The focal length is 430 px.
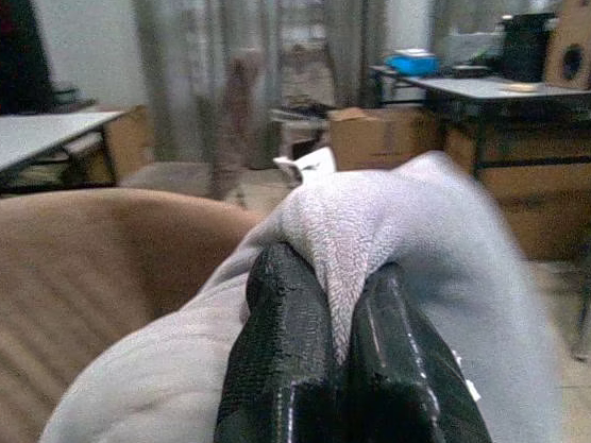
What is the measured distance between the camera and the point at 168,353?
0.089 meters

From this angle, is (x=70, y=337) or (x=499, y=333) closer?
(x=499, y=333)

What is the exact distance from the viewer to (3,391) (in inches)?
19.01

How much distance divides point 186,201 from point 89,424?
66.2cm

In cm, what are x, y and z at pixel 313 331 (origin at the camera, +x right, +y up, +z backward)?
(0.3, -1.7, -6.5)

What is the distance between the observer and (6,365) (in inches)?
19.65

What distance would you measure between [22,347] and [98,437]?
546 millimetres

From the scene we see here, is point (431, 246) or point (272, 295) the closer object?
point (272, 295)

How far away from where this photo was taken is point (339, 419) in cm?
6.5

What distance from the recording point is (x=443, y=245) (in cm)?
10.3

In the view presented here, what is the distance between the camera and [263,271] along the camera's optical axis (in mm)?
79

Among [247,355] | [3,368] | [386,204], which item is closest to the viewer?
[247,355]

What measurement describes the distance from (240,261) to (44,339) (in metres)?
0.540

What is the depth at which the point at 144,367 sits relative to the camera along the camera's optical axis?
0.085 m

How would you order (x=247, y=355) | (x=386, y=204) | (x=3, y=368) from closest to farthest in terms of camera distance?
(x=247, y=355), (x=386, y=204), (x=3, y=368)

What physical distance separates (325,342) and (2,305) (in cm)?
59.8

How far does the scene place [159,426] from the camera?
0.247 feet

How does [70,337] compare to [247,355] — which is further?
[70,337]

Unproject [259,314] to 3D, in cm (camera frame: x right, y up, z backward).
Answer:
(-0.6, -1.5, -6.9)

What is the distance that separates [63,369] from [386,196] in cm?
58.5

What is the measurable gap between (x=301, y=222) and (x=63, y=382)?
581 mm

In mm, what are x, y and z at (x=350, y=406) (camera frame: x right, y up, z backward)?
(8, -28, -66)

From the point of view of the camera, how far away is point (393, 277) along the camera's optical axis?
0.256 feet
